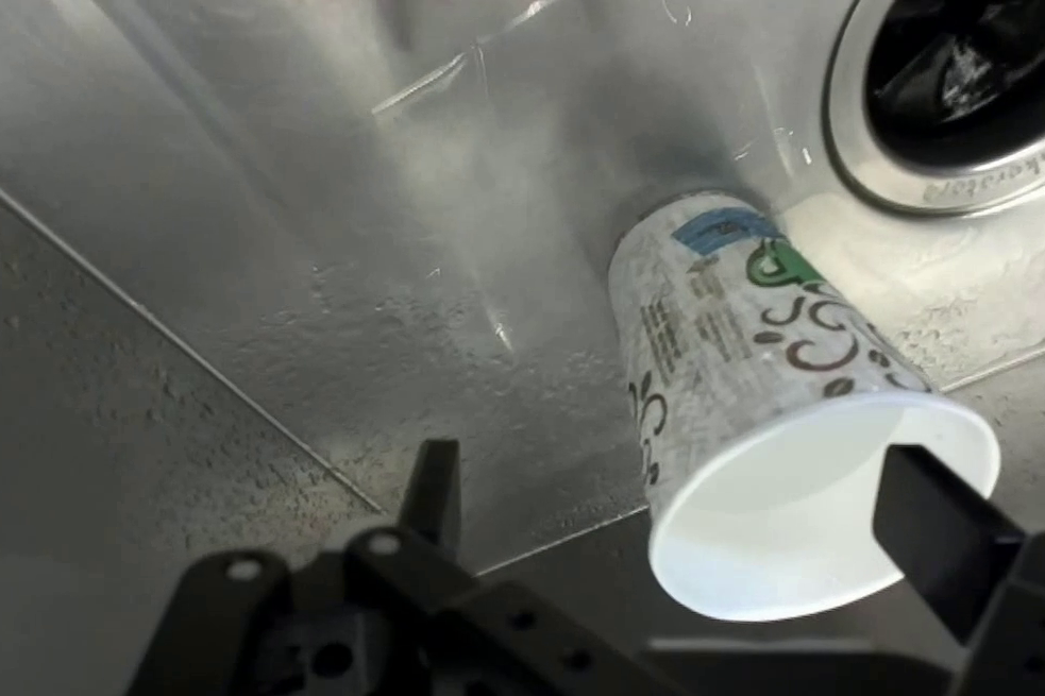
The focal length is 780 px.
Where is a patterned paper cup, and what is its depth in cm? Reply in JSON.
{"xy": [779, 394], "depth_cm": 17.5}
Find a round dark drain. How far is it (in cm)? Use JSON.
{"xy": [987, 67], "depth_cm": 25.3}
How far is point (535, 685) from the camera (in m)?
0.081
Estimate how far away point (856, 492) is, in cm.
22.0
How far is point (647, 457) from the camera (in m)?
0.205
